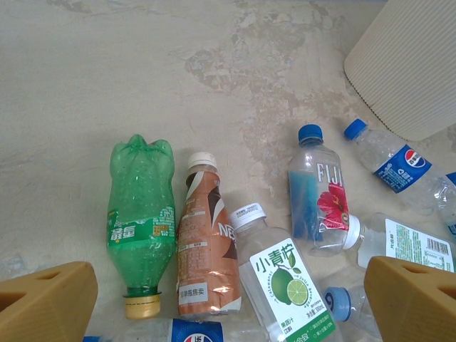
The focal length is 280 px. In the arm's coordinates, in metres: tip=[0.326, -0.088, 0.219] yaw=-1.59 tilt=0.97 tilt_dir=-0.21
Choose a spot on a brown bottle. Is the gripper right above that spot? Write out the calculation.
Brown bottle: at (208, 277)
Spot straight below the gripper: (175, 296)
Gap right in the picture: about 0.024 m
Gap up in the picture: about 0.013 m
Picture right, in the arm's axes = (cos(yaw), sin(yaw)) = (cos(-1.59), sin(-1.59)) = (-0.019, -1.000)
Picture up, in the arm's axes = (-sin(yaw), cos(yaw)) = (1.000, -0.019)
Move = gap right * picture right + gap up * picture up = 0.024 * (-0.019, -1.000) + 0.013 * (1.000, -0.019) = (0.013, -0.024) m
Target = tip + move = (0.326, -0.088) + (0.013, -0.024) = (0.339, -0.112) m
Distance to move = sqrt(0.013^2 + (-0.024)^2) = 0.027 m
Lined up (within 0.02 m)? 0.027 >= 0.02, so no
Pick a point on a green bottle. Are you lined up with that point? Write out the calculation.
Green bottle: at (141, 219)
Spot straight below the gripper: (175, 296)
Gap right in the picture: about -0.036 m
Gap up in the picture: about 0.058 m
Picture right, in the arm's axes = (cos(yaw), sin(yaw)) = (cos(-1.59), sin(-1.59)) = (-0.019, -1.000)
Picture up, in the arm's axes = (-sin(yaw), cos(yaw)) = (1.000, -0.019)
Move = gap right * picture right + gap up * picture up = -0.036 * (-0.019, -1.000) + 0.058 * (1.000, -0.019) = (0.059, 0.035) m
Target = tip + move = (0.326, -0.088) + (0.059, 0.035) = (0.385, -0.053) m
Distance to move = sqrt(0.059^2 + 0.035^2) = 0.069 m
Lined up (within 0.02 m)? 0.069 >= 0.02, so no
